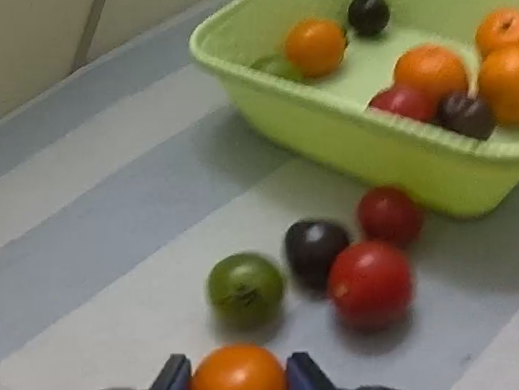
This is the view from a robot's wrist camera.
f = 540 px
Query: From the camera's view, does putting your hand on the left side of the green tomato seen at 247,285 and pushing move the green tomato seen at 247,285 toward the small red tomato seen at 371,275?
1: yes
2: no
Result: 1: yes
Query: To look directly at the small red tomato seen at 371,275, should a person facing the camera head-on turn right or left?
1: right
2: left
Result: 2: left
